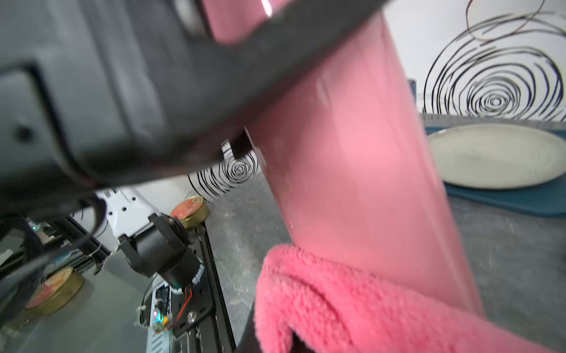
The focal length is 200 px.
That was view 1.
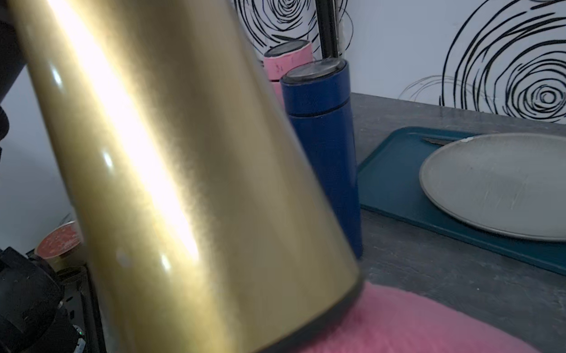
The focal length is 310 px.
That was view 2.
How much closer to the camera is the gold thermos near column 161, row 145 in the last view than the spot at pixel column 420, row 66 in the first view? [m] 0.533 metres
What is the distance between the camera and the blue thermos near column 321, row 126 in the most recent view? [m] 0.301 metres
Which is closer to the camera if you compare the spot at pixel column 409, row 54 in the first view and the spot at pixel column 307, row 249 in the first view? the spot at pixel column 307, row 249 in the first view
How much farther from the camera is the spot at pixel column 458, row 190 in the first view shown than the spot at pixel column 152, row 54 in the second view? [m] 0.274 metres
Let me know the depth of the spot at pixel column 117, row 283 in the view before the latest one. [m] 0.481 metres
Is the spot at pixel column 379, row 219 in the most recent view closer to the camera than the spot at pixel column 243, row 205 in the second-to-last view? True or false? true
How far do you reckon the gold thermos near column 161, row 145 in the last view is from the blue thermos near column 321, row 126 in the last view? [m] 0.248 metres
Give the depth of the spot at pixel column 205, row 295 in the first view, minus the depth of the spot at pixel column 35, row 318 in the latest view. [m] 0.080 metres
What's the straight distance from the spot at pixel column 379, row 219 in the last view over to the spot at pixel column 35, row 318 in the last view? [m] 0.431 metres
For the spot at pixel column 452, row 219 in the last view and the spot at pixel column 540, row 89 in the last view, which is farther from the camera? the spot at pixel column 540, row 89 in the last view
